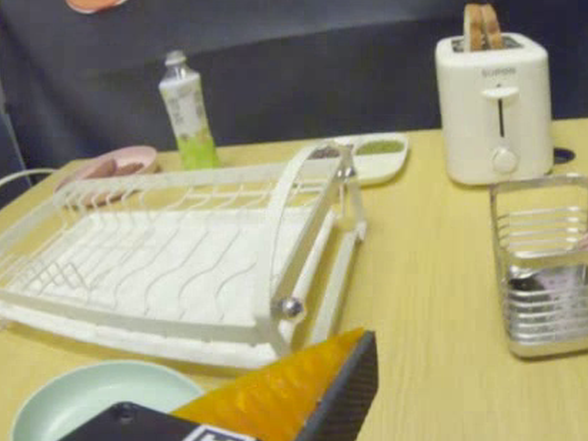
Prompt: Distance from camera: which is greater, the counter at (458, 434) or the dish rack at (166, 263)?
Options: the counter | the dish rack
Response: the dish rack

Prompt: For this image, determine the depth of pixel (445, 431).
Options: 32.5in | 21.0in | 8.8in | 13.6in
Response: 8.8in

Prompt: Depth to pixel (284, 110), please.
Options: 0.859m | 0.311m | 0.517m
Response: 0.859m

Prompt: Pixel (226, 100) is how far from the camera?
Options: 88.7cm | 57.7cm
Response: 88.7cm

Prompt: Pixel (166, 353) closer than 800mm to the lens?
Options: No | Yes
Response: Yes

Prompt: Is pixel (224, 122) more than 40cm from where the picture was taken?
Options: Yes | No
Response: Yes

